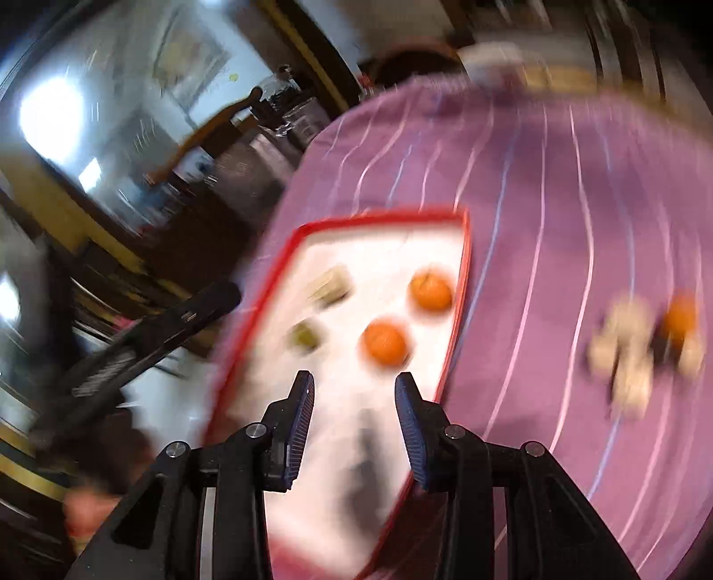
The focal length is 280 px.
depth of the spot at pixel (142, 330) about 9.8 centimeters
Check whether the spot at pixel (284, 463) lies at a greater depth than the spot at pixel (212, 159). no
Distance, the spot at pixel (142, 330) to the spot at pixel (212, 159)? about 69.9 centimeters
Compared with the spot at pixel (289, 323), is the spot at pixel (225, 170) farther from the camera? yes
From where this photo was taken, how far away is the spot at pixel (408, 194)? about 26.7 centimeters
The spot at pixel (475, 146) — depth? about 26.9 centimeters
